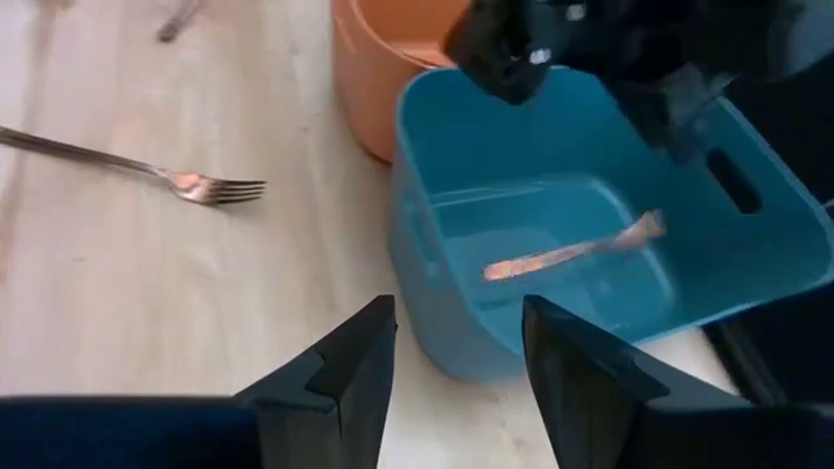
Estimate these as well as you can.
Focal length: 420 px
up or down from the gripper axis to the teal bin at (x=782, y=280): Down
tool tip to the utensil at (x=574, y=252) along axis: 24 centimeters
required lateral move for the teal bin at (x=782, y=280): Right
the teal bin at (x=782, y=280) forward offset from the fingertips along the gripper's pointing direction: 16 centimeters
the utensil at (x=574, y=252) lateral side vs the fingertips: Right
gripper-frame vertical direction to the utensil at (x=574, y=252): Down
